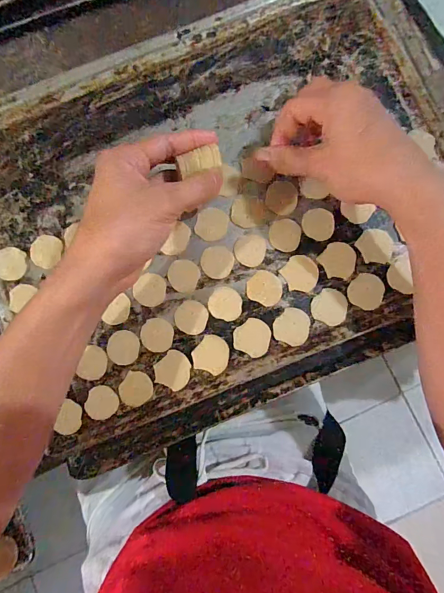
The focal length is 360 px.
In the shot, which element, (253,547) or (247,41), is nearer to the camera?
(253,547)

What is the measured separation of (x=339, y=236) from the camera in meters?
0.34

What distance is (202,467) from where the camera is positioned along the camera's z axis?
38.2cm

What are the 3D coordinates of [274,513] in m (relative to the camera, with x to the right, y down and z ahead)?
(0.046, 0.189, 0.321)

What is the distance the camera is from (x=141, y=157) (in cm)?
26.3

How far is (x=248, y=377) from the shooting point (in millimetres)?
322

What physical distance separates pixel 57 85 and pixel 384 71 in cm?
32.6

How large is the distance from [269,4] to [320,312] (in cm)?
31.4

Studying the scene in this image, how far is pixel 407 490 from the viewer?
1.11m

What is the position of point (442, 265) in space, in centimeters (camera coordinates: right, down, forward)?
(15.3, -2.1, 25.4)

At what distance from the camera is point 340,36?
14.19 inches

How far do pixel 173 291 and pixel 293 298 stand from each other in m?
0.11

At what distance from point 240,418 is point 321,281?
22.2cm

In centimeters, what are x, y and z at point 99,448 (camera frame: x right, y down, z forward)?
(-11.1, 13.8, 33.1)

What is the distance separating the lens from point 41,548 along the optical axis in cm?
114.3

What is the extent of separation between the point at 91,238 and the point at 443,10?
1880 millimetres

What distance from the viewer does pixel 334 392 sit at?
4.137 feet

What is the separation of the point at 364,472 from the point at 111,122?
125.3 cm

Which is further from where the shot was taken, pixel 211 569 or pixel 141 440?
pixel 141 440

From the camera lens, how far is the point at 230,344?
0.33m

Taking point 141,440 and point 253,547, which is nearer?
point 253,547
